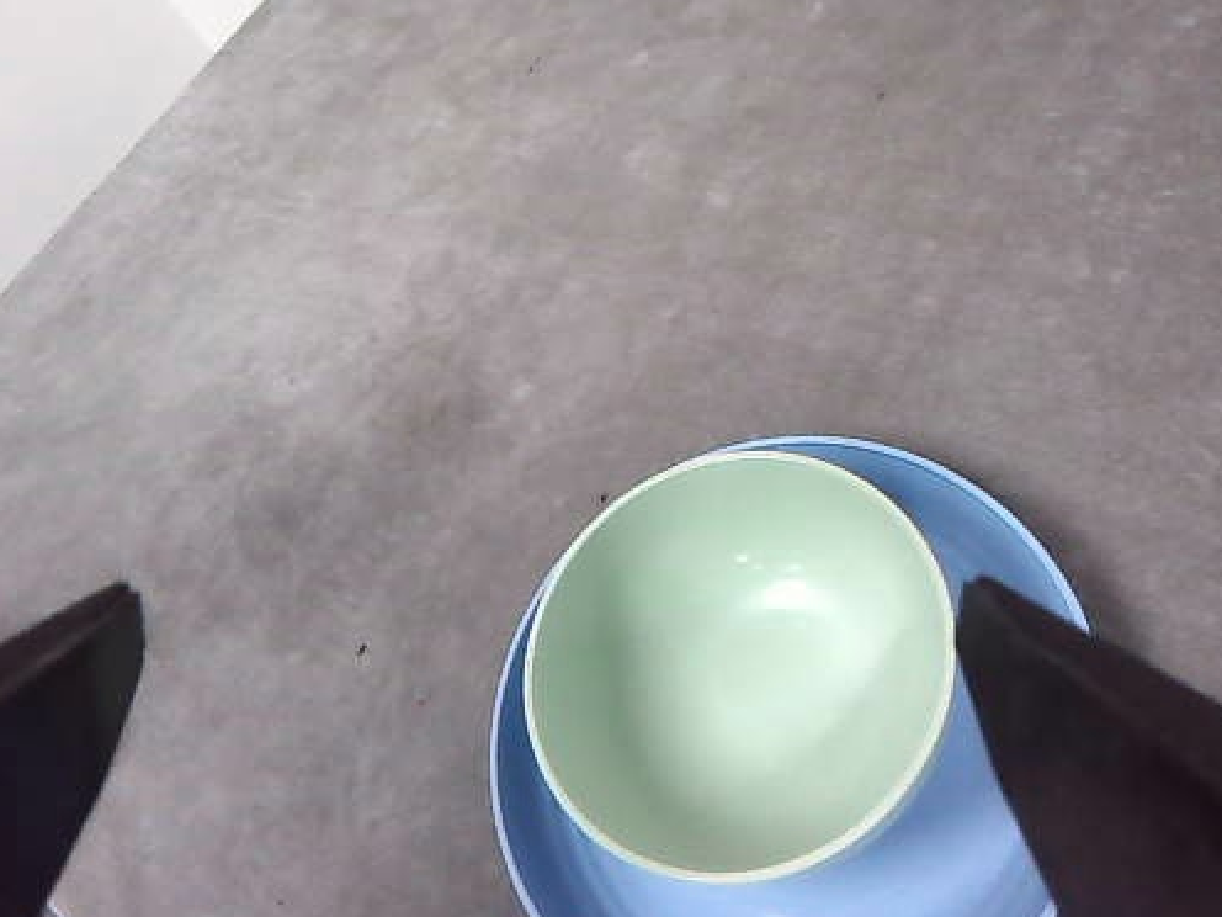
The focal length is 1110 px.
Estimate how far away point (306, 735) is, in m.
0.456
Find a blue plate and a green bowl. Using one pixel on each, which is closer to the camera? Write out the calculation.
Blue plate: at (949, 876), depth ≈ 32.7 cm
Green bowl: at (740, 671), depth ≈ 38.6 cm
Comparison: 32.7 < 38.6
Closer: blue plate
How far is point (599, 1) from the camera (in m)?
0.693
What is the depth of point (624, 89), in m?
0.626
